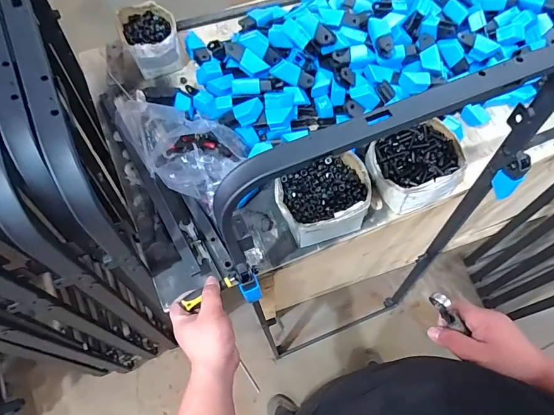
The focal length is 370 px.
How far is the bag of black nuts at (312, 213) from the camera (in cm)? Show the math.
Endpoints: (284, 219), (370, 179)
True size ≈ 17.2 cm
Size in the image = √((370 − 284)² + (219 − 179)²) = 95 px
Distance from the camera = focal length × true size / size in the image = 370 × 17.2 / 95 = 67.0 cm
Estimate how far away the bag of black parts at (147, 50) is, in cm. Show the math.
Endpoints: (141, 4), (163, 76)
True size ≈ 15.9 cm
Size in the image = √((163 − 141)² + (76 − 4)²) = 75 px
Distance from the camera = focal length × true size / size in the image = 370 × 15.9 / 75 = 78.4 cm
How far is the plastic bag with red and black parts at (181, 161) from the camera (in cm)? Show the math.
Endpoints: (114, 101), (230, 172)
True size ≈ 25.7 cm
Size in the image = √((230 − 114)² + (172 − 101)²) = 136 px
Distance from the camera = focal length × true size / size in the image = 370 × 25.7 / 136 = 69.9 cm
